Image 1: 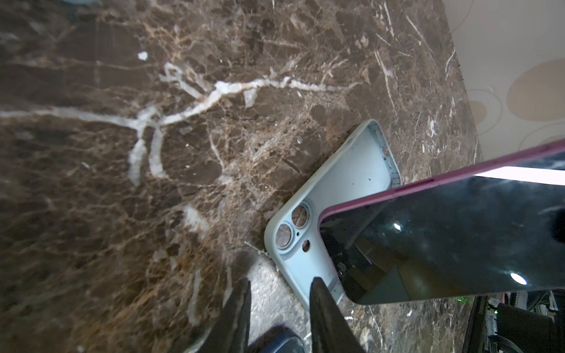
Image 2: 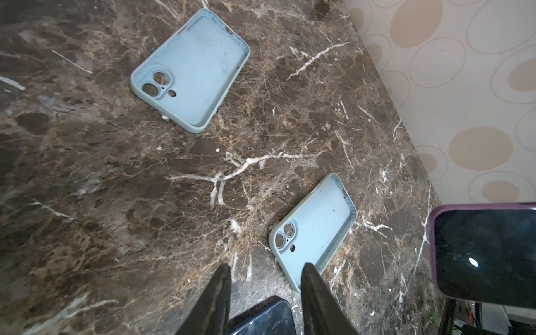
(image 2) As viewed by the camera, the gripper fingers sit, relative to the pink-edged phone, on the left.
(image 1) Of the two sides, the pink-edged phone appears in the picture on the right.
